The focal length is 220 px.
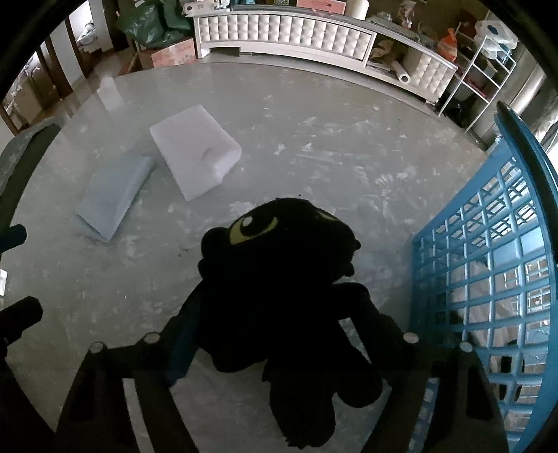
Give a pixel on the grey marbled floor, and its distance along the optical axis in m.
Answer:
(314, 157), 0.182 m

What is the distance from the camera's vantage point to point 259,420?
0.10 meters

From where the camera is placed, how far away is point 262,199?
16.2 centimetres

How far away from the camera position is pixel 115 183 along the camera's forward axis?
6.01 inches

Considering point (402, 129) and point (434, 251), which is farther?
point (402, 129)

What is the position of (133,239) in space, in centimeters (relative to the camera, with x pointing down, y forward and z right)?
(0.3, 14.2, -11.8)

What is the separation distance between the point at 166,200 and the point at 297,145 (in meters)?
0.13

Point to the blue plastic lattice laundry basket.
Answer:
(488, 279)

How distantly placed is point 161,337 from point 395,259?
16.3 cm

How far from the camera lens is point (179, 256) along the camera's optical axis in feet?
0.46

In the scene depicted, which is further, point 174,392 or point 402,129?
point 402,129

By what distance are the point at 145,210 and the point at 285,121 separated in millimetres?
158

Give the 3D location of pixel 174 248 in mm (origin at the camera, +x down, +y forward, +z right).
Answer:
(8, 143, -77)

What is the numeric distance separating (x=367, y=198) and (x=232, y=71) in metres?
0.27

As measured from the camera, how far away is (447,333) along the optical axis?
0.271 feet

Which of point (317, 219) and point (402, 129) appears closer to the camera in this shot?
point (317, 219)

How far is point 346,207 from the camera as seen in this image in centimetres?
16.5

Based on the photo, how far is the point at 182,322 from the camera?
0.261 feet

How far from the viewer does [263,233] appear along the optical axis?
0.09 m
